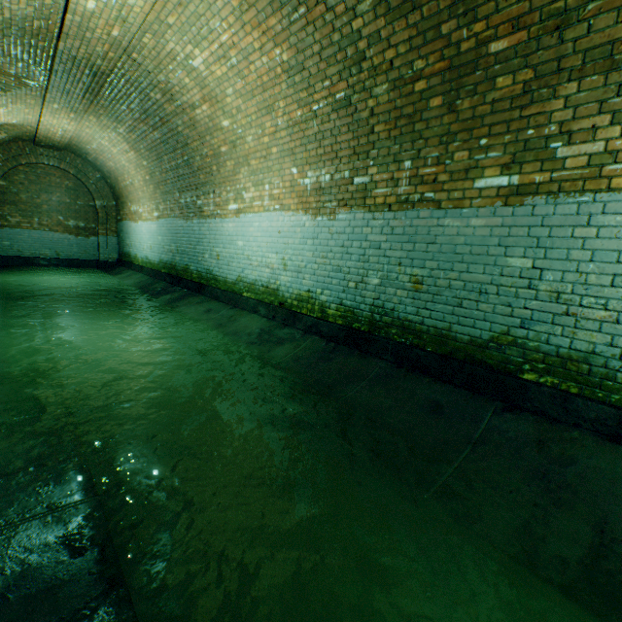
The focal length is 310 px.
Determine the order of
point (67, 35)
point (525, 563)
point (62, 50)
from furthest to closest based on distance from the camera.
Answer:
1. point (62, 50)
2. point (67, 35)
3. point (525, 563)

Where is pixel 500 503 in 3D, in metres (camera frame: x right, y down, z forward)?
(1.27, 1.29, 2.08)

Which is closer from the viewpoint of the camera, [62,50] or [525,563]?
[525,563]

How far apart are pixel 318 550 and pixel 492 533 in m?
1.05

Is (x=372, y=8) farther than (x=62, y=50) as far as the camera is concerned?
No

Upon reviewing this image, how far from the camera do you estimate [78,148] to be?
11500 millimetres

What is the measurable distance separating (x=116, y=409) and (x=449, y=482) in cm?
304

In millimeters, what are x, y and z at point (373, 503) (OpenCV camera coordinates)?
(438, 1347, 2172)

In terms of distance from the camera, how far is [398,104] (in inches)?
137

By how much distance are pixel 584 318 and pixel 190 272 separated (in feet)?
26.7

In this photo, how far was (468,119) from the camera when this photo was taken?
3.05 meters

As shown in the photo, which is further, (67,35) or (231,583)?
(67,35)

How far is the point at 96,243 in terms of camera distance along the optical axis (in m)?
13.9

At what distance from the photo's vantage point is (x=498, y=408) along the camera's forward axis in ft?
9.34

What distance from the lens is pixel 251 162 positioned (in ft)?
19.0

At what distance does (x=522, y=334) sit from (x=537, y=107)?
1.97 m

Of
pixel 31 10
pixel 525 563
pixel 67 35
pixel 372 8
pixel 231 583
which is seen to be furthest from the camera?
pixel 67 35

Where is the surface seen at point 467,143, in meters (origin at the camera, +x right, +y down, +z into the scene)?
(1.56, -1.67, 3.09)

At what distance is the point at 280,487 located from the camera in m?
2.24

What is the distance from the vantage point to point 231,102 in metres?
5.32

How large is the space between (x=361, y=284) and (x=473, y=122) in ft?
6.91

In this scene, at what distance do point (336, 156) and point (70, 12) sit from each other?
14.2 feet

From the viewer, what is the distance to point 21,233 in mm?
12211
